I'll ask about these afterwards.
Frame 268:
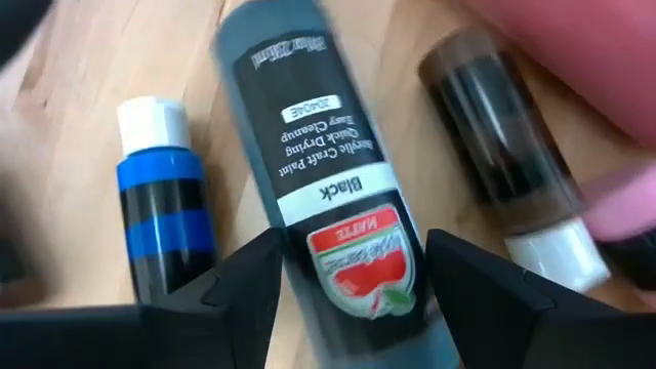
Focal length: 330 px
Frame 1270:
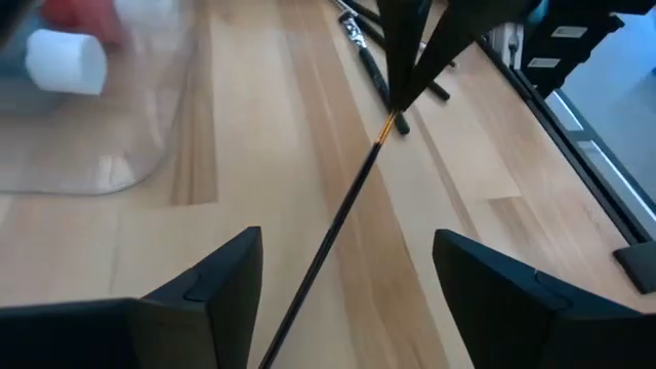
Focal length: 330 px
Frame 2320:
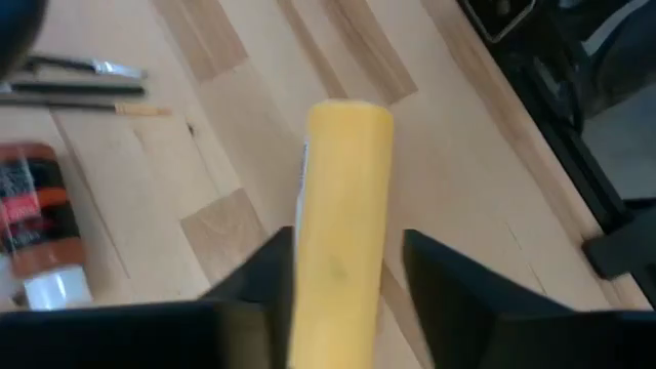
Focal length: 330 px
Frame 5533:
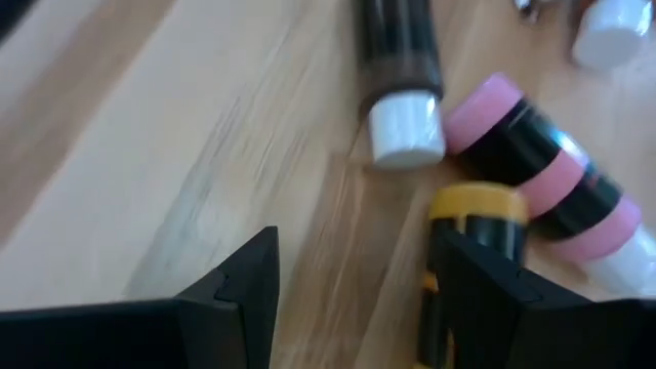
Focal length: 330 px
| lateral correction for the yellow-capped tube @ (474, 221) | right |
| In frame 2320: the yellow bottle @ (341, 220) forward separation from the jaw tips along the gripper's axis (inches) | 2.0 |
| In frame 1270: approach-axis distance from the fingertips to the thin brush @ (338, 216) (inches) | 2.3 |
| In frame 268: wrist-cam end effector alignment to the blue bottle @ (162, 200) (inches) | left: 2.8, then up: 0.4 |
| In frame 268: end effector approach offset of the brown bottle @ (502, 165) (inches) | 0.5 |
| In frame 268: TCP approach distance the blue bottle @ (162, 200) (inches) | 0.6 |
